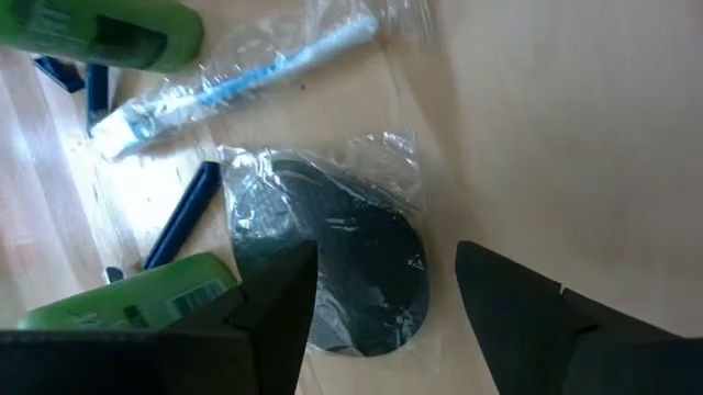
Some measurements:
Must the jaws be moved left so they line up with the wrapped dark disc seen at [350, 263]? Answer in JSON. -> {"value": true}
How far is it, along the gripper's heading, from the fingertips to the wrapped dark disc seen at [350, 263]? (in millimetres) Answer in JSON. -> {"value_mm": 25}
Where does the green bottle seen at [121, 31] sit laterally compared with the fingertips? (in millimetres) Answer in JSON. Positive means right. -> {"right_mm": -101}
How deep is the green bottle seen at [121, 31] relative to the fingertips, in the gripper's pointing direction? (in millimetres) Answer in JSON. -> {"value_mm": 56}
